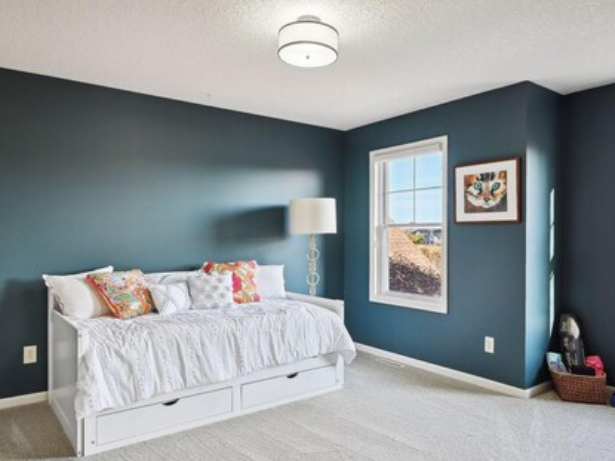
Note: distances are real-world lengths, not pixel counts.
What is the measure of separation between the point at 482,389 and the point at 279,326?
5.69 feet

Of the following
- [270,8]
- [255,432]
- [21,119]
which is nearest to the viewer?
[270,8]

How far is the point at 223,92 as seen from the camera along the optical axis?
12.8 feet

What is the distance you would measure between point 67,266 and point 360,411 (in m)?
2.42

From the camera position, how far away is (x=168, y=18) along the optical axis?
2575 mm

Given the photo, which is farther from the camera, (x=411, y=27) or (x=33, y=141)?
(x=33, y=141)

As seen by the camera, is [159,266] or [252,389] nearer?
[252,389]

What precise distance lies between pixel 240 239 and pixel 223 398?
1.71 meters

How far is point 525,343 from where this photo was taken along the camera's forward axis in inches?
138

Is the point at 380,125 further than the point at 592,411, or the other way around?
the point at 380,125

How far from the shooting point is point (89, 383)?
2.56 metres

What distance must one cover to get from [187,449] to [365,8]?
2.59 metres

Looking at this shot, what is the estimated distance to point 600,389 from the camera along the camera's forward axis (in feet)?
10.9

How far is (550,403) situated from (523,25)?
101 inches

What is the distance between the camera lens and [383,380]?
3.93m

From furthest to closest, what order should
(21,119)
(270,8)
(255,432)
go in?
(21,119)
(255,432)
(270,8)

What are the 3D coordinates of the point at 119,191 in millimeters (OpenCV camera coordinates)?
(-1511, -308, 3823)

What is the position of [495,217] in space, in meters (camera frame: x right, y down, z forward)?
(1.50, -0.10, 3.70)

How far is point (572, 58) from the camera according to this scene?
120 inches

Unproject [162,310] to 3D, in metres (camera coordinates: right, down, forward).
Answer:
(-1.04, 0.57, 3.38)

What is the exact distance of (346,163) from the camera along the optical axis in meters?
5.24

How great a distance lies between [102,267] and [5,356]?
0.88m

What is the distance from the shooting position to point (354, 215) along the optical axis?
16.7 ft
